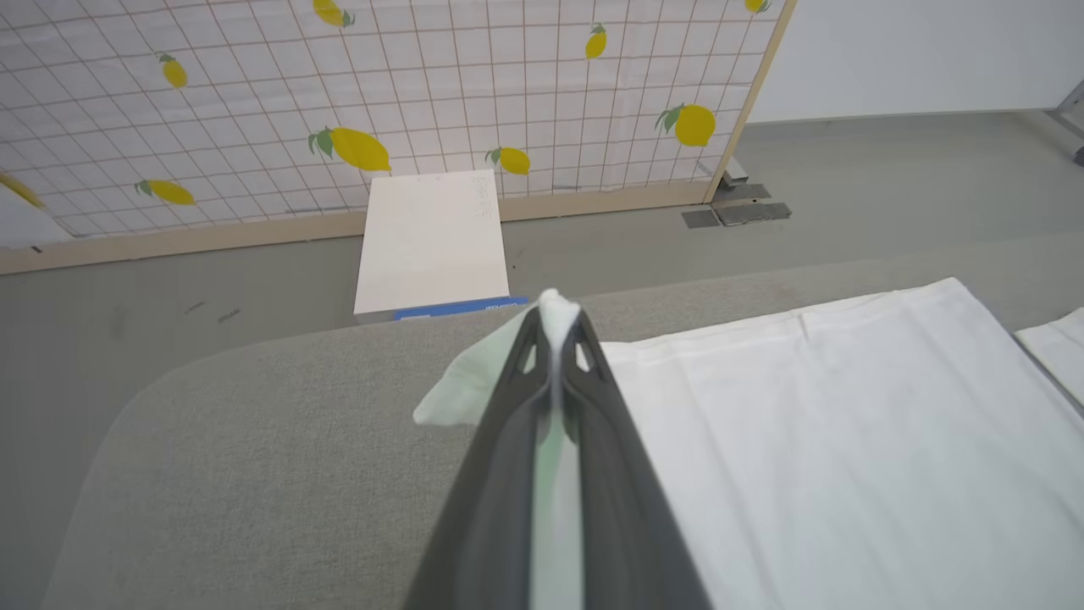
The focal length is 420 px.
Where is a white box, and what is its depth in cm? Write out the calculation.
Location: (431, 241)
Opposite edges: (362, 247), (500, 230)
Apparent span = √((500 - 362)² + (247 - 230)²) = 139 px
True span ≈ 22.4 cm
Depth = focal length × true span / apparent span = 420 × 22.4 / 139 = 67.7 cm
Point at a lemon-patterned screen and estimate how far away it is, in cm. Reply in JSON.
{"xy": [381, 102], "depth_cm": 63.7}
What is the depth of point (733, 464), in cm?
25.7
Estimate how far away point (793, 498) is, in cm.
24.4
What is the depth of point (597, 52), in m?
0.626
